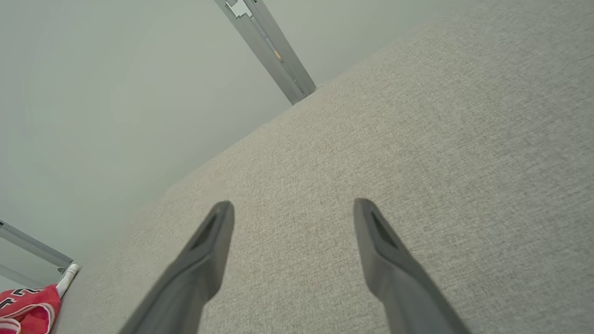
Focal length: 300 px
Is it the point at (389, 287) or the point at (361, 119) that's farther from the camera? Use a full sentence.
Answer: In this photo, of the point at (389, 287) and the point at (361, 119), the more distant one is the point at (361, 119).
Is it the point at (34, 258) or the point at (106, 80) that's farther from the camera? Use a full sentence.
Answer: In this photo, of the point at (34, 258) and the point at (106, 80), the more distant one is the point at (34, 258).
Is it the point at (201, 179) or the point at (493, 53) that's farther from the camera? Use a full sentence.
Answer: In this photo, of the point at (201, 179) and the point at (493, 53), the more distant one is the point at (201, 179).
